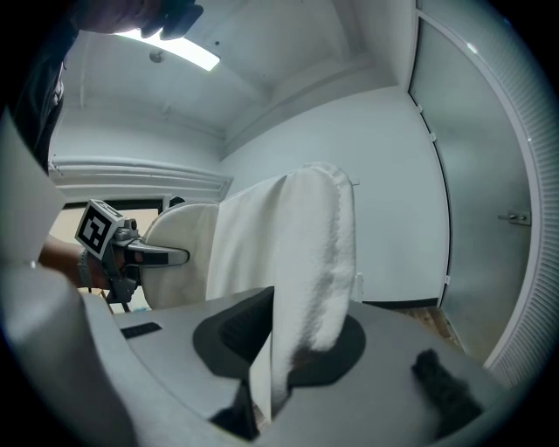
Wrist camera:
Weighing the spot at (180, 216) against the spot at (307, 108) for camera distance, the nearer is the spot at (180, 216).
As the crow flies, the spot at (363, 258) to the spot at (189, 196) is 291 centimetres.
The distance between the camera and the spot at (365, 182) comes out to 123 centimetres.
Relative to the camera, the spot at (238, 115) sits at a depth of 230 centimetres.
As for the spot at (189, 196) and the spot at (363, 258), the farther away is the spot at (189, 196).
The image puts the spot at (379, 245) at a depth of 119 centimetres.
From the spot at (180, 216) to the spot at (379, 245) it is 159 centimetres.
